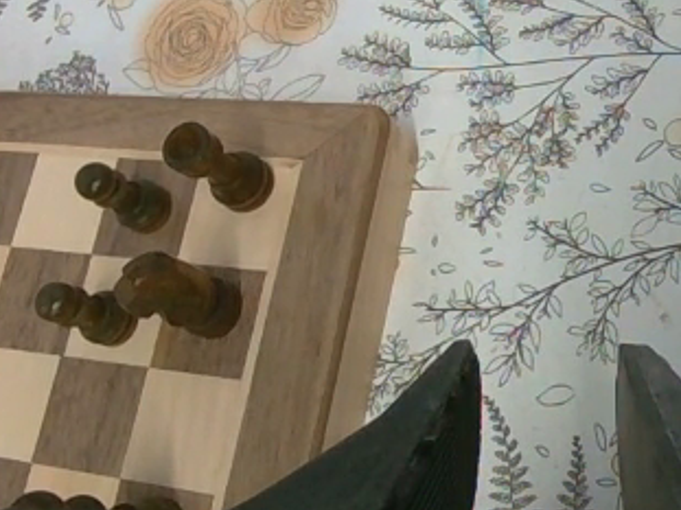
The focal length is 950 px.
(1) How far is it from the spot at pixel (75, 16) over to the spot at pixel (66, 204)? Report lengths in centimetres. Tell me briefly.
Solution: Estimated: 9.6 cm.
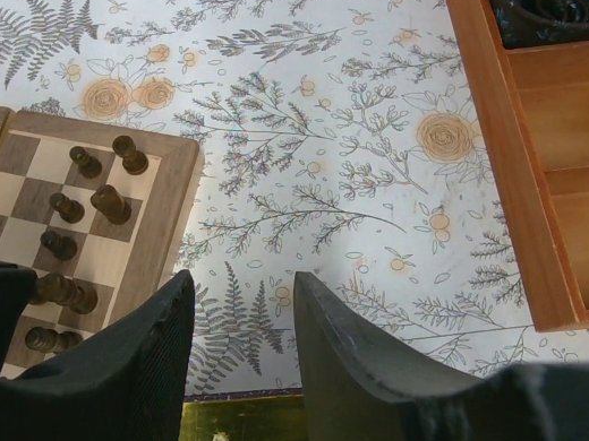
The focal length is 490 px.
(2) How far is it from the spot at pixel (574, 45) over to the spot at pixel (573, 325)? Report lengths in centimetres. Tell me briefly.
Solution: Estimated: 17.8 cm.
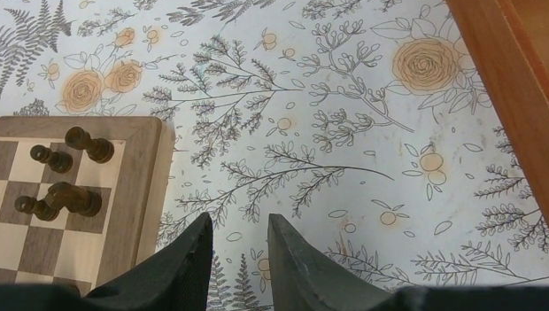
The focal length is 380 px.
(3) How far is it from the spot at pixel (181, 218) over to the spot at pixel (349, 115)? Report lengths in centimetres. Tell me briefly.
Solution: Estimated: 13.0 cm.
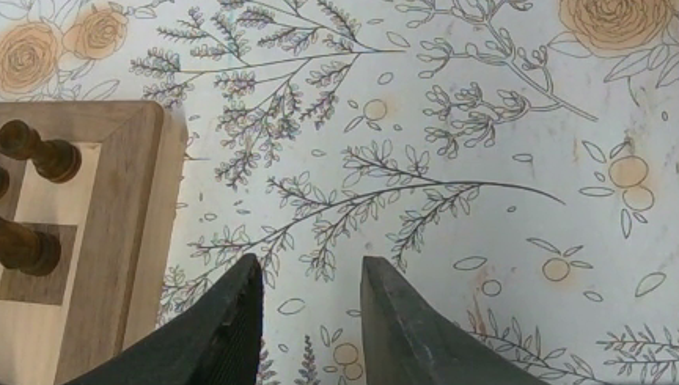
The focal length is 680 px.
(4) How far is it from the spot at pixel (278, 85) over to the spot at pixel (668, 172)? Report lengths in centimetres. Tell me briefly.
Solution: Estimated: 14.9 cm.
